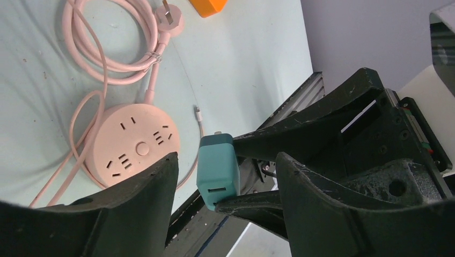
- What's the depth to the teal plug cube at (218, 172)?
A) 10.9 in B) 6.1 in
- B
- open gripper how much for the teal plug cube at (218, 172)?
A) 1.2 in B) 2.0 in
- A
- How long would the teal plug cube at (218, 172) be if I held it up to a ruler?
A) 1.0 in B) 7.4 in C) 1.9 in D) 3.8 in
- C
